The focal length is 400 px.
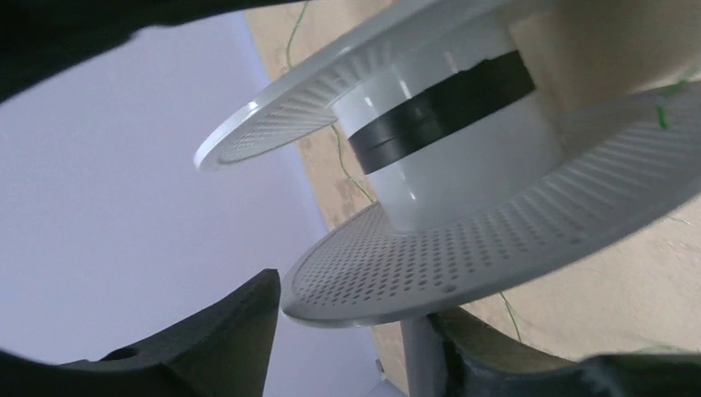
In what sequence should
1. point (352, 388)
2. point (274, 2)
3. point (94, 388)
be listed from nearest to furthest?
point (94, 388) → point (274, 2) → point (352, 388)

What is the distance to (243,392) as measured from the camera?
0.312ft

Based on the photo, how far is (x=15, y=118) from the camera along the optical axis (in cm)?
42.2

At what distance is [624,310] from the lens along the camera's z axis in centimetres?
26.7

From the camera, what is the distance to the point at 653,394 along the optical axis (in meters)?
0.030

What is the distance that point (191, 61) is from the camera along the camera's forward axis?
507mm

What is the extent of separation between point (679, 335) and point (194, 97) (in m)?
0.537

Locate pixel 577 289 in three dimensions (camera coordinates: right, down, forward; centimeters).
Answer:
(16.9, 6.8, 28.9)

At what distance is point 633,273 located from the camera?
248 mm

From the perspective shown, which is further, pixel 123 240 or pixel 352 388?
pixel 352 388

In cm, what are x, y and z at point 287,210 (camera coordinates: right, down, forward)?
(-9.7, 1.9, 61.8)

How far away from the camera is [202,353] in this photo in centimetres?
7.2

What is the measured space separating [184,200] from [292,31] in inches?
10.28

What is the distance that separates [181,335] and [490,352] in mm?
62

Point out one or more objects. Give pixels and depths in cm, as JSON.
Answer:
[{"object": "spool", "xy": [453, 147], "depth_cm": 12.1}]

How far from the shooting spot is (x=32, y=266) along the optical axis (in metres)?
0.450

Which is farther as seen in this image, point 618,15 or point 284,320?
point 284,320

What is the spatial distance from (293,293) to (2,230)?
0.459m
